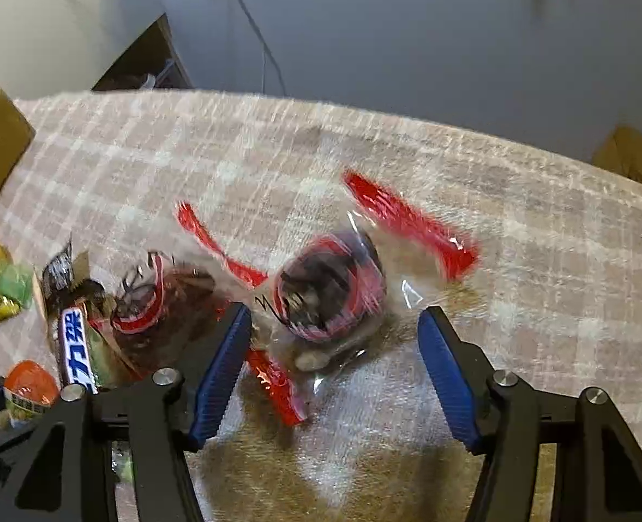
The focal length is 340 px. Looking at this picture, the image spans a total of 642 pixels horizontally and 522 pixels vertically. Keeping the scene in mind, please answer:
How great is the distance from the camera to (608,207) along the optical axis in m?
0.124

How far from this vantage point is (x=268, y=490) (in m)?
0.107

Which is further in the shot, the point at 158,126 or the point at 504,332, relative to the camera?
the point at 158,126

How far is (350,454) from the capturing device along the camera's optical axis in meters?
0.109

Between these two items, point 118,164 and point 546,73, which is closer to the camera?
point 118,164

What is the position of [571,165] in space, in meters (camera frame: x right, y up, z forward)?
(0.133, 0.047, 0.136)

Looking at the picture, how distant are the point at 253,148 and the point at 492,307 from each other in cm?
13.4

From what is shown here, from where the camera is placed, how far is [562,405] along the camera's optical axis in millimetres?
66

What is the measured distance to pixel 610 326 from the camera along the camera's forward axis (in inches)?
4.18

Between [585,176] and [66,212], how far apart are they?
0.305 meters

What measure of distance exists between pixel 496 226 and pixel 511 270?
0.020 metres

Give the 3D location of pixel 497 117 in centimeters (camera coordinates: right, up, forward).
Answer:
(33.0, 26.2, 52.4)

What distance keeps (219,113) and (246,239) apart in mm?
86

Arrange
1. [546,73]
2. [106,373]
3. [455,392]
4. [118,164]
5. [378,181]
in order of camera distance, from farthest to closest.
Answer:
[546,73] → [118,164] → [378,181] → [106,373] → [455,392]

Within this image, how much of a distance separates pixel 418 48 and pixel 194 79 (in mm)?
541

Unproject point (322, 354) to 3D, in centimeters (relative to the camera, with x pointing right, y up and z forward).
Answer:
(0.0, -3.2, 11.2)

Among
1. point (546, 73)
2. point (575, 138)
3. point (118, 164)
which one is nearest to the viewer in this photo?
point (118, 164)

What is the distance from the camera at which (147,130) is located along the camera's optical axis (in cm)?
18.2

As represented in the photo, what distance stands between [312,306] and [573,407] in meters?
0.084

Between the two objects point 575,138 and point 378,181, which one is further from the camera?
point 575,138

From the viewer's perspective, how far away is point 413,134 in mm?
153

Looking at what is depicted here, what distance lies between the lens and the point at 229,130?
17.0 centimetres

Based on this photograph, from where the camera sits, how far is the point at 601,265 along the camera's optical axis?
0.116 metres
